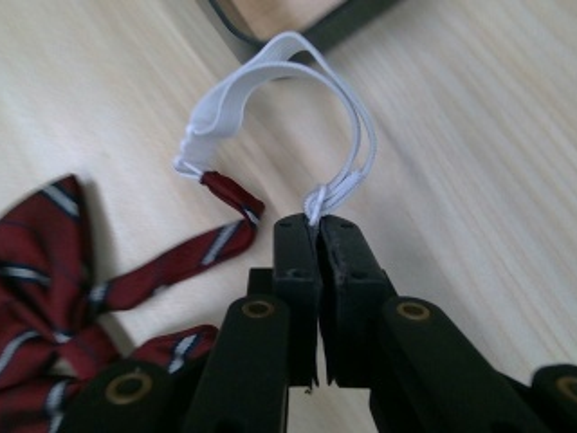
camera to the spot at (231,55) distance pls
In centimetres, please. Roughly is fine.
16 centimetres

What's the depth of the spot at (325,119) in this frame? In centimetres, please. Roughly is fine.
16 centimetres

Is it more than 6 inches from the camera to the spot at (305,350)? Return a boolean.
false

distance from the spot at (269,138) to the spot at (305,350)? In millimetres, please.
101 millimetres

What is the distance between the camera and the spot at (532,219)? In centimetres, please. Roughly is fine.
16 centimetres

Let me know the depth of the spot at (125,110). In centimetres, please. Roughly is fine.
16 centimetres

